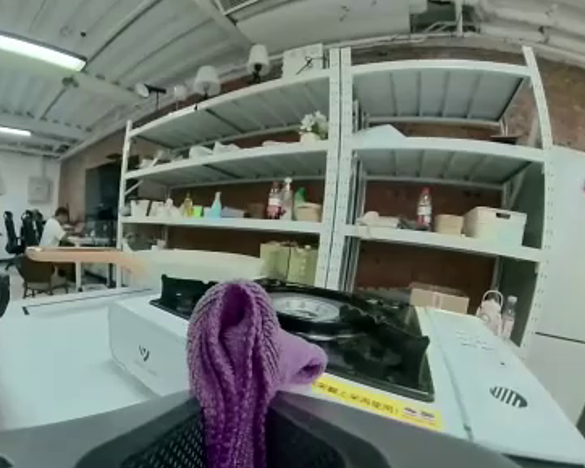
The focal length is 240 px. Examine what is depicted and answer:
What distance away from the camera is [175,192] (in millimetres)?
2545

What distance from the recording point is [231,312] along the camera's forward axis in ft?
0.302

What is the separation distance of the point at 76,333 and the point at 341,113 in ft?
4.550

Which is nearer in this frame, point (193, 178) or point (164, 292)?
point (164, 292)

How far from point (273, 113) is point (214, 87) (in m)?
0.525

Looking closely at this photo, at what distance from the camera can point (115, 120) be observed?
3.200 meters

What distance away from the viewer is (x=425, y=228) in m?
1.174

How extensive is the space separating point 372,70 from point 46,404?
5.270 ft

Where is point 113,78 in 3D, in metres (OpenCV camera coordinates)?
(-2.181, -2.168, 2.461)

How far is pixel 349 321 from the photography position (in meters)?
0.184

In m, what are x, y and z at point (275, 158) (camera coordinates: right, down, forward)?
(-0.094, -0.460, 1.500)

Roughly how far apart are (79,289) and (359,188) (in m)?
3.458

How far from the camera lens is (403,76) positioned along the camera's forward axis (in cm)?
123.6

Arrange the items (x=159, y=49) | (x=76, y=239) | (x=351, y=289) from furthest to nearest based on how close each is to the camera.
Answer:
(x=76, y=239) > (x=159, y=49) > (x=351, y=289)

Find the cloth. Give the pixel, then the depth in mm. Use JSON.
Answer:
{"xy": [231, 342], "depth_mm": 84}

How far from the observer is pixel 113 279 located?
8.591 ft

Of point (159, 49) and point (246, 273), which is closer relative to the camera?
point (246, 273)

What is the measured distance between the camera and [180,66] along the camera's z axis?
2523 mm
